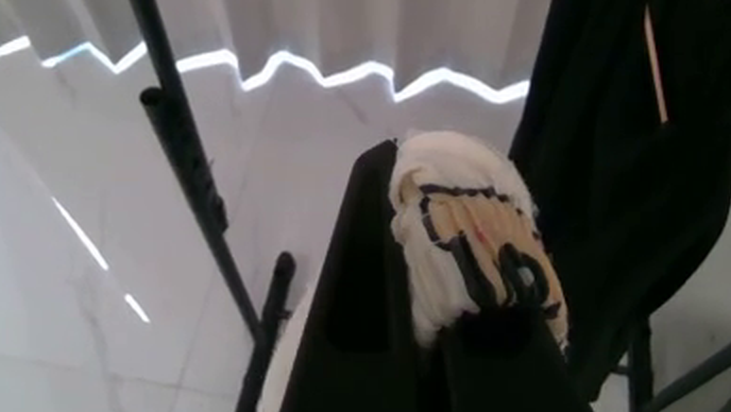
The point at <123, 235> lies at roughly 1.28m from the camera.
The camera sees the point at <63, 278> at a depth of 1.23m.
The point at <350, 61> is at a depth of 1.46m.
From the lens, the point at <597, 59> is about 0.46m away.
